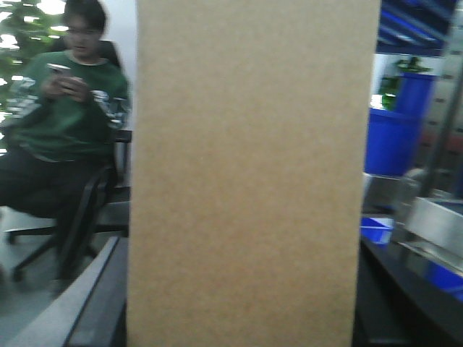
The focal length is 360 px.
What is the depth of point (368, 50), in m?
0.07
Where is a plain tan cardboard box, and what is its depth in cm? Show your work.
Position in the image: (253, 94)
Opposite edges: (135, 169), (361, 176)
Apparent span = sqrt((361 - 135)^2 + (176 - 169)^2) = 226 px
Real span: about 4.8 cm
Depth = focal length * real span / apparent span = 360 * 4.8 / 226 = 7.6 cm
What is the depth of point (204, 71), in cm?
7.4
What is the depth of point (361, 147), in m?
0.08
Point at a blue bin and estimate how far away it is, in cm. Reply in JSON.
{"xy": [393, 130], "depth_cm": 95.4}
